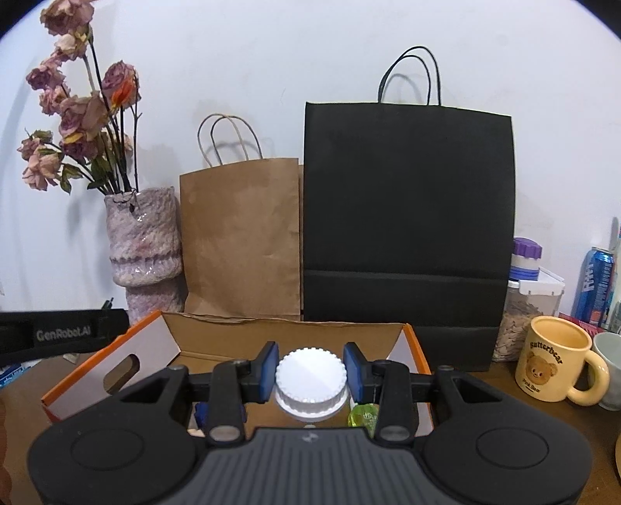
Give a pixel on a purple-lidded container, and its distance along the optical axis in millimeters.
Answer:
[526,260], 292 millimeters

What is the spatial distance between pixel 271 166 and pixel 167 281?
25.1cm

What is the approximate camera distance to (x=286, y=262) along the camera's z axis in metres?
0.39

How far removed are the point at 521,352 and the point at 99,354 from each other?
0.51 metres

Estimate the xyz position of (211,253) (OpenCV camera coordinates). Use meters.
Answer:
(-0.151, -0.041, 0.413)

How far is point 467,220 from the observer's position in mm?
286

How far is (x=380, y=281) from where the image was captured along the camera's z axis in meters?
0.33

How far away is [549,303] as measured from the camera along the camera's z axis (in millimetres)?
293

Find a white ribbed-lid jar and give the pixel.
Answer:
(311, 379)

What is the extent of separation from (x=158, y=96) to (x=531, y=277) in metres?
0.69

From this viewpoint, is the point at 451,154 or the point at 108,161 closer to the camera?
the point at 451,154

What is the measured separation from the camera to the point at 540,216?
0.36 meters

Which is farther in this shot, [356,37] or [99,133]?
[356,37]

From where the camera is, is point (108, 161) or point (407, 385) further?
point (108, 161)

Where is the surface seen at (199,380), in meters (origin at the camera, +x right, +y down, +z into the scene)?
(-0.038, 0.034, 0.089)

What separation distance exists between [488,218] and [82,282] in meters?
0.87

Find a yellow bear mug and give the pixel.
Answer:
(555, 359)

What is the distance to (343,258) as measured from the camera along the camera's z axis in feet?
1.08

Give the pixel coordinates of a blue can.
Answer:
(596, 284)

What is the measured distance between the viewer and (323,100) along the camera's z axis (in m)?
0.38

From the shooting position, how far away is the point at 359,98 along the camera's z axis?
0.37 m
